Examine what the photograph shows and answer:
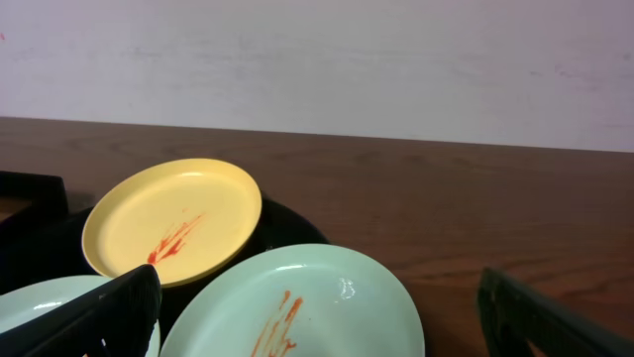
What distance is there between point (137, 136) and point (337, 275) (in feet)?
1.765

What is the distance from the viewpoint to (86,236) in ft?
1.106

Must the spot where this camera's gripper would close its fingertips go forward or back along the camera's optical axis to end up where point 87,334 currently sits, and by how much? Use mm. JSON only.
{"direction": "back", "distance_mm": 33}

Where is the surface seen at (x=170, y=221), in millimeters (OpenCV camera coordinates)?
(-169, 52, 378)

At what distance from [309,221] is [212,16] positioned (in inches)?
15.34

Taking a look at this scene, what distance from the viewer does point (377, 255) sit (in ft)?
1.149

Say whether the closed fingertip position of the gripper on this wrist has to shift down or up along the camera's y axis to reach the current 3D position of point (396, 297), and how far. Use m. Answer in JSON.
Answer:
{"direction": "down", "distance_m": 0.062}

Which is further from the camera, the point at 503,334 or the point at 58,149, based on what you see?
the point at 58,149

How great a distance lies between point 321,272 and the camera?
30.2cm

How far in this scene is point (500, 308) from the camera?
0.088m

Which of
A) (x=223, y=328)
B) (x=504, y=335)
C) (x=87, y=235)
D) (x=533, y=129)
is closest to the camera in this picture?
(x=504, y=335)

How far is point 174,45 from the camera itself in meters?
0.569

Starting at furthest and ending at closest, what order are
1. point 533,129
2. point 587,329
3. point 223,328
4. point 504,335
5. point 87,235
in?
point 533,129
point 87,235
point 223,328
point 504,335
point 587,329

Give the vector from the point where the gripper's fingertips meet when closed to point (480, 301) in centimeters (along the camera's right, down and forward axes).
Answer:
(5.1, 0.3, 0.3)

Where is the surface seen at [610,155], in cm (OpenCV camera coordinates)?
(53.0, -3.9, 56.9)

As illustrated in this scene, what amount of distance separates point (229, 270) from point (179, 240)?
92 mm

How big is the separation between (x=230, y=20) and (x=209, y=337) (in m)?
0.484

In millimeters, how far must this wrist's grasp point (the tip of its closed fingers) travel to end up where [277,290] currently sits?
212

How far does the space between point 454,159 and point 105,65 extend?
66.6 centimetres

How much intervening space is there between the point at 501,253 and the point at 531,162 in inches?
10.94

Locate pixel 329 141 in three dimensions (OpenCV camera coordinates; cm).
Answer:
(2.9, -6.9, 62.4)

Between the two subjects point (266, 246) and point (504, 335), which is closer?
point (504, 335)

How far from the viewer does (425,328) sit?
272 millimetres

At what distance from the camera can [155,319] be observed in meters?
0.089

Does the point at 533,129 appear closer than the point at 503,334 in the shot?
No

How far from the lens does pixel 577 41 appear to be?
497 millimetres

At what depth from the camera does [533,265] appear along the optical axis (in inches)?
13.25
